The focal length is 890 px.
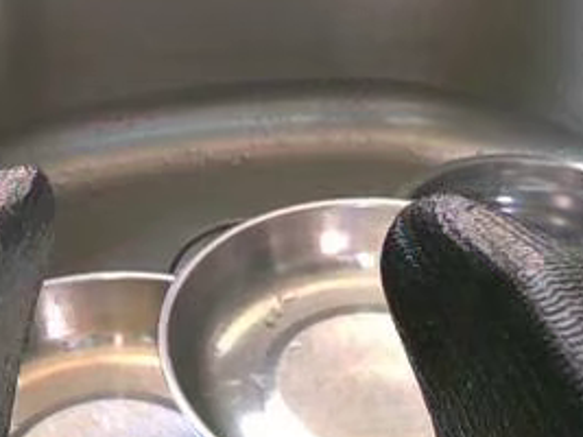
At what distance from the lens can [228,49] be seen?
0.534 meters

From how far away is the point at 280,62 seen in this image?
54.8cm

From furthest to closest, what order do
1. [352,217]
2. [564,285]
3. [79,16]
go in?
[79,16], [352,217], [564,285]

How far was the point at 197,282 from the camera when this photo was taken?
375mm

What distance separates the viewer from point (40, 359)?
1.256 feet

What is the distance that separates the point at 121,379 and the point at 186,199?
0.146m

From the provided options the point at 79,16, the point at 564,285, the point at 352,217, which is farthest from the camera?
the point at 79,16

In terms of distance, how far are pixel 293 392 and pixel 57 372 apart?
0.334 feet

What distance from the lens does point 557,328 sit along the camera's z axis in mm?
75

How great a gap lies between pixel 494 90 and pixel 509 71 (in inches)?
0.59

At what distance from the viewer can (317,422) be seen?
1.216 feet

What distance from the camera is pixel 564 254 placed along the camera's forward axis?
8.3 centimetres

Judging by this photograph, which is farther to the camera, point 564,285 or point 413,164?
point 413,164

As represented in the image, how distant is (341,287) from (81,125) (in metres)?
0.199

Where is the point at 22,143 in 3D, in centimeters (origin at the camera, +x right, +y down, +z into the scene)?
(-15.5, -4.3, 49.4)

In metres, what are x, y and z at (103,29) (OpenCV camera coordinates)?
(-0.109, -0.110, 0.499)

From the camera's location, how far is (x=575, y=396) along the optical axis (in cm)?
7.1

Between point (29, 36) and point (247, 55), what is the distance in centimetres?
13.6

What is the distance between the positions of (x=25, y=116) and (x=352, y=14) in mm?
206

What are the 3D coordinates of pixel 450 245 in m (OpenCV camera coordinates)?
(0.015, 0.002, 0.092)

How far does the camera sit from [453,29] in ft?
1.749

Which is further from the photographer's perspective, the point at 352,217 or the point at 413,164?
the point at 413,164
